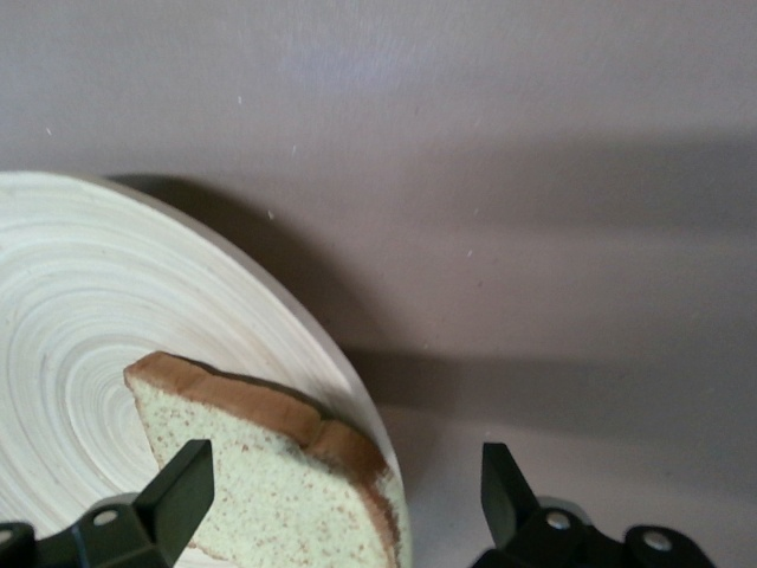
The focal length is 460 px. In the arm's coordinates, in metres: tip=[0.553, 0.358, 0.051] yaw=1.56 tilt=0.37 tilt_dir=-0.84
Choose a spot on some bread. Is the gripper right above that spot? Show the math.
Bread: pixel (309, 494)
Going straight down, the gripper lands at: (356, 443)
Error right in the image ≈ -0.018 m
Error up in the image ≈ -0.024 m
Image right, in the arm's axes = (cos(yaw), sin(yaw)) = (cos(1.56), sin(1.56)) = (0.011, 1.000)
Image up, in the arm's axes = (-sin(yaw), cos(yaw)) = (-1.000, 0.011)
Move = error right × image right + error up × image up = -0.018 × (0.011, 1.000) + (-0.024) × (-1.000, 0.011) = (0.024, -0.018) m
New position = tip + move = (0.553, 0.358) + (0.024, -0.018) = (0.577, 0.340) m
Distance to move = √(0.024² + (-0.018)²) = 0.030 m
Lined up (within 0.02 m)? 0.030 ≥ 0.02, so no
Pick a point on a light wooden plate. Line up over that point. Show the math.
Light wooden plate: pixel (111, 277)
Going straight down, the gripper lands at: (356, 443)
Error right in the image ≈ -0.123 m
Error up in the image ≈ 0.046 m
Image right, in the arm's axes = (cos(yaw), sin(yaw)) = (cos(1.56), sin(1.56)) = (0.011, 1.000)
Image up, in the arm's axes = (-sin(yaw), cos(yaw)) = (-1.000, 0.011)
Move = error right × image right + error up × image up = -0.123 × (0.011, 1.000) + 0.046 × (-1.000, 0.011) = (-0.047, -0.122) m
New position = tip + move = (0.553, 0.358) + (-0.047, -0.122) = (0.506, 0.236) m
Distance to move = √((-0.047)² + (-0.122)²) = 0.131 m
Lined up before moving (within 0.02 m)? 0.131 ≥ 0.02, so no
